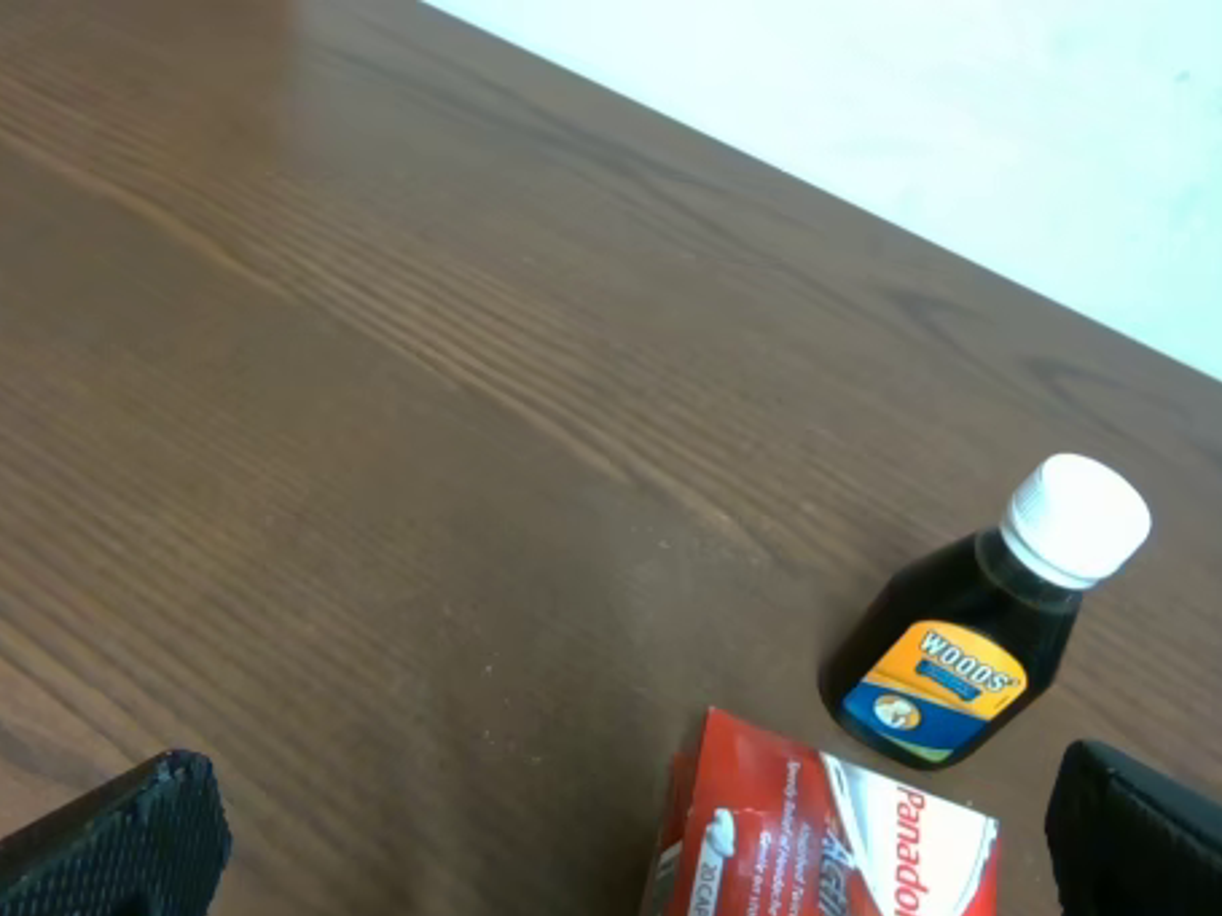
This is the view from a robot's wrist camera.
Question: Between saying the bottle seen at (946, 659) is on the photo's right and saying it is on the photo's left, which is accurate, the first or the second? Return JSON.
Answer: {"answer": "the first"}

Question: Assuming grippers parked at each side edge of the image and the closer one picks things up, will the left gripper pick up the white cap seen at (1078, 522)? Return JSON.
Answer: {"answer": "no"}

